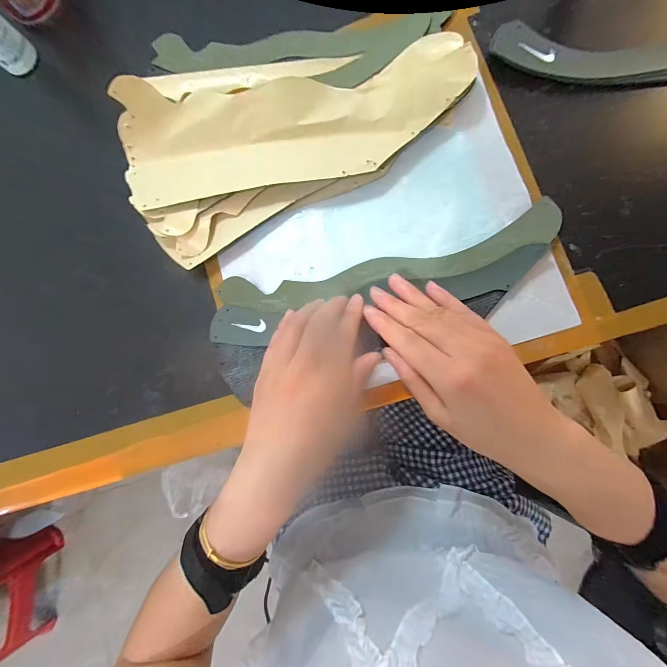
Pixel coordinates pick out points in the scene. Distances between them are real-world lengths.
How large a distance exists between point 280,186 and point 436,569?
1.198 feet

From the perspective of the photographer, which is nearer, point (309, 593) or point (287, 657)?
point (287, 657)

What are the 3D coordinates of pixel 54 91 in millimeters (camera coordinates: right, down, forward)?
(-358, -311, 398)

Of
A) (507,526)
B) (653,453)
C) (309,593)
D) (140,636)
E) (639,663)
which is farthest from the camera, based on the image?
(653,453)

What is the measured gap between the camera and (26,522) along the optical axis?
1.147m

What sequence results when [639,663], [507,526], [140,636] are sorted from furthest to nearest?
[507,526] → [140,636] → [639,663]

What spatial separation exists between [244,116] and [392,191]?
0.459 feet

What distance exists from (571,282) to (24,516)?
5.749 ft

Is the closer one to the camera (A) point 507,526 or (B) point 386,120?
(B) point 386,120

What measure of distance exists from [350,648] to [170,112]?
1.408ft

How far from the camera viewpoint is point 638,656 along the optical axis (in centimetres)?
18.7

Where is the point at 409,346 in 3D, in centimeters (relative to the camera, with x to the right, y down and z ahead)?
(5.1, 0.9, 20.7)

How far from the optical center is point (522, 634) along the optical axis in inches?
8.45

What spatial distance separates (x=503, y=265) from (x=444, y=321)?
8.2cm

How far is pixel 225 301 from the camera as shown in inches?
11.04

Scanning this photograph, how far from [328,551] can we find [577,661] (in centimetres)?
22.5

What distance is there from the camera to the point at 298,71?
29.3 centimetres

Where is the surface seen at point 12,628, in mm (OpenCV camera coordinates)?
(-995, 915, 961)

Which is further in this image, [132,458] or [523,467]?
[132,458]

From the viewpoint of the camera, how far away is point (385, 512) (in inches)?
14.00

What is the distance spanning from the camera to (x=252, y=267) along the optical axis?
287 mm

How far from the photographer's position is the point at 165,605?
25.0 cm

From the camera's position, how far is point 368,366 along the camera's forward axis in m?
0.227
